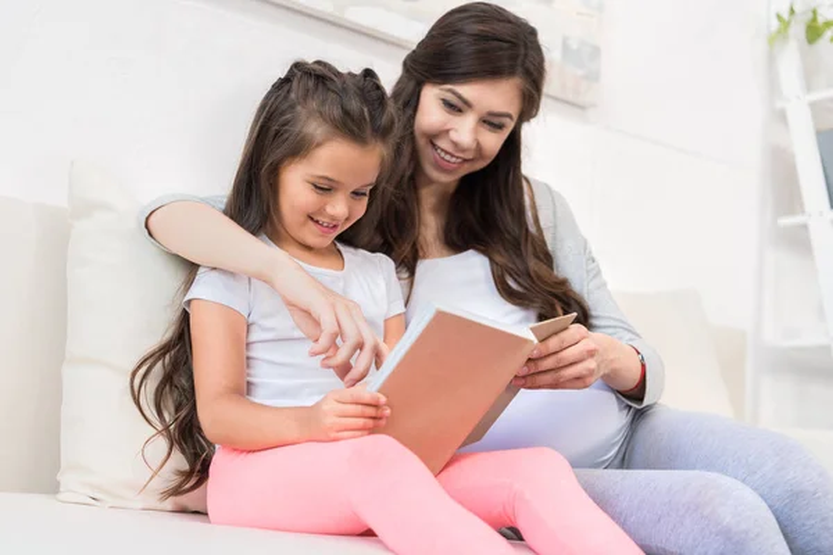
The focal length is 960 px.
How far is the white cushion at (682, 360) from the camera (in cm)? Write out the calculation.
Edge pixels: (616, 291), (734, 415)
Actual size: about 35.5 cm
Apparent size = sqrt((734 - 616)^2 + (415 - 291)^2) = 171 px
Distance = focal length * actual size / apparent size = 960 * 35.5 / 171 = 199.3 cm
